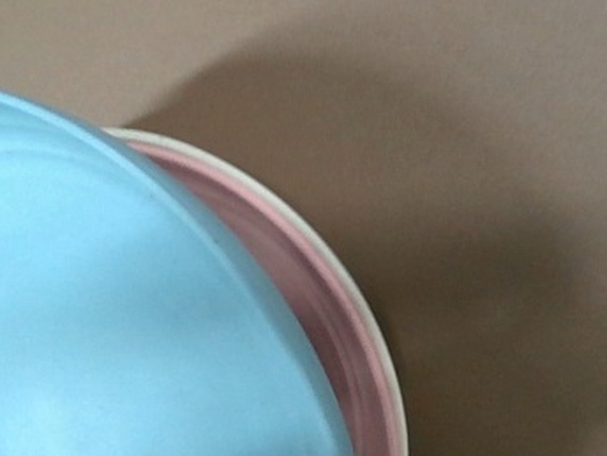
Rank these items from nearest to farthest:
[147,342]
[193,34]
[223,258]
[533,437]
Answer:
[223,258] → [147,342] → [533,437] → [193,34]

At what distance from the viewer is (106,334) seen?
0.193 meters

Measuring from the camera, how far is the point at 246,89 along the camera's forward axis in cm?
23.3

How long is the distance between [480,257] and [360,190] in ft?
0.145

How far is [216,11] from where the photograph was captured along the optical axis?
23.3 centimetres

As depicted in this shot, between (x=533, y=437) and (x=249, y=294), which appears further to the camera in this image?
(x=533, y=437)

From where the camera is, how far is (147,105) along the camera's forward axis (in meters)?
0.250

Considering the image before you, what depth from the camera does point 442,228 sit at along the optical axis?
0.212 metres

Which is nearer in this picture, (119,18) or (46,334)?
(46,334)

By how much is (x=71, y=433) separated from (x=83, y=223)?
2.71 inches

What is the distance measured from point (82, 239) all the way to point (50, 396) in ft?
0.182

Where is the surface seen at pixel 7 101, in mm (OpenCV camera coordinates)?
(-62, -26, 157)

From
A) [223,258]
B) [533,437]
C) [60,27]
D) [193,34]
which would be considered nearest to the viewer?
[223,258]

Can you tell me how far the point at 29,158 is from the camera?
0.589 ft

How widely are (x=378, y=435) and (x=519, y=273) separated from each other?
6.7 cm

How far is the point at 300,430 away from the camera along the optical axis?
16.8cm

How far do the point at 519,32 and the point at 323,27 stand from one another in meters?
0.061

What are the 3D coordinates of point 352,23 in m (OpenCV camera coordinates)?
(0.015, -0.063, 0.214)

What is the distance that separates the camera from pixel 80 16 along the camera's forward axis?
10.08 inches

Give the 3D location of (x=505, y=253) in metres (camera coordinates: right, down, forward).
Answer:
(0.062, 0.008, 0.204)

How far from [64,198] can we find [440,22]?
115mm

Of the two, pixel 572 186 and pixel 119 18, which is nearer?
pixel 572 186

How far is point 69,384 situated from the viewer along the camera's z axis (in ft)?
0.672
